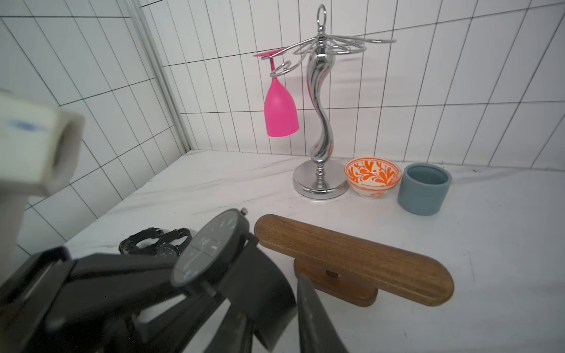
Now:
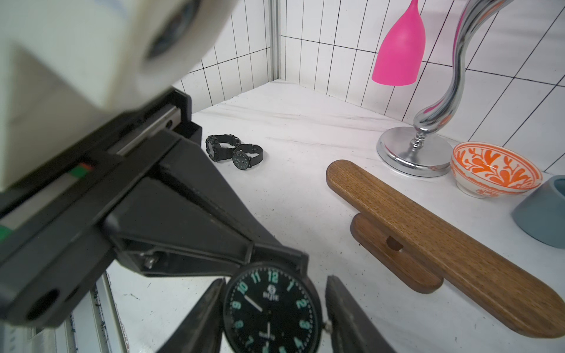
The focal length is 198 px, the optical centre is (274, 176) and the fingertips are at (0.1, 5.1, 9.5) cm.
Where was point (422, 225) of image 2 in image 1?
[341, 248]
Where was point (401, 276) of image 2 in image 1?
[349, 300]
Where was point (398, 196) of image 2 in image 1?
[317, 231]
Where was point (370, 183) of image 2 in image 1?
[292, 228]
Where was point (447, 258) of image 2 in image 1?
[368, 270]
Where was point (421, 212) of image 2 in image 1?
[337, 237]
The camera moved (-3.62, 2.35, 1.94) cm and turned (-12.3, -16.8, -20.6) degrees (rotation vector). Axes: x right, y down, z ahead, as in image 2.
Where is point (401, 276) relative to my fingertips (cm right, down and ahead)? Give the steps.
In image 1: (349, 300)
Lens distortion: small, but non-square pixels can throw off triangulation
Depth by eye ≈ 26.8 cm
Right of the camera ≈ 17.3 cm
Down from the camera ≈ 12.7 cm
Offset = (right, down, depth) - fingertips = (17.3, 12.7, 26.8) - (0.1, 5.1, 9.5) = (17.2, 7.6, 17.3) cm
Between the fingers? no
